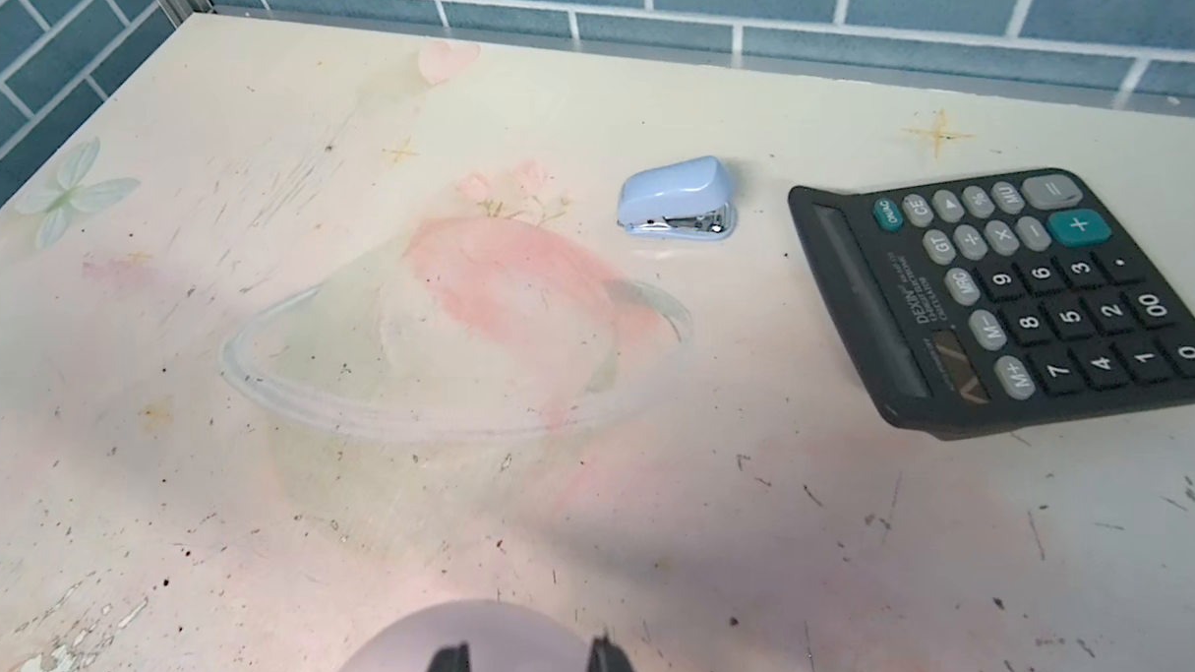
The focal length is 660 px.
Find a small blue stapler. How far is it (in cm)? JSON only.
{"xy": [678, 203], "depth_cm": 35.4}
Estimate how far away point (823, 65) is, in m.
0.428
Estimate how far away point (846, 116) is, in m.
0.397
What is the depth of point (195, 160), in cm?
52.2
